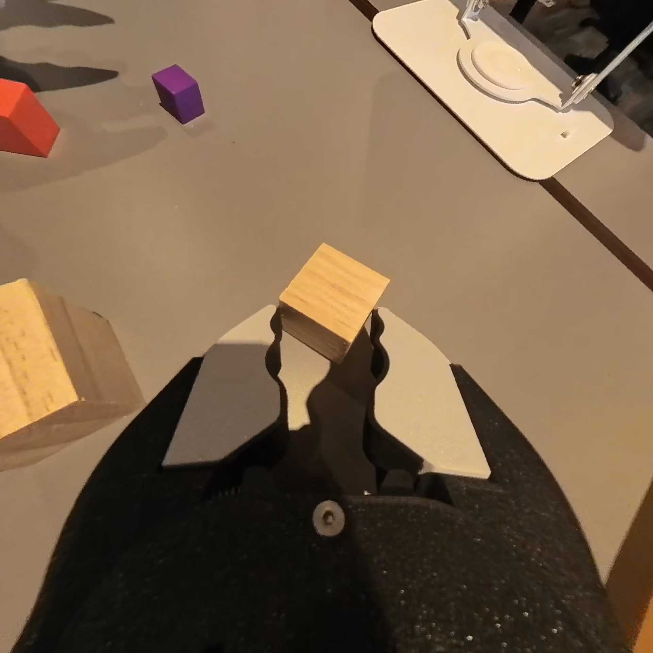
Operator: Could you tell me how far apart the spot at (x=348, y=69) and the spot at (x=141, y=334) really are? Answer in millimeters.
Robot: 274 mm.
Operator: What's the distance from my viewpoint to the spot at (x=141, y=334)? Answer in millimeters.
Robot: 147 mm.
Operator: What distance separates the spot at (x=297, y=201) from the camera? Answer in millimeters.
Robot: 189 mm.
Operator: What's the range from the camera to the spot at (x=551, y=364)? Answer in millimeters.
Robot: 183 mm.
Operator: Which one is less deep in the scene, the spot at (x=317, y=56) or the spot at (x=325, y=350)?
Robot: The spot at (x=325, y=350).
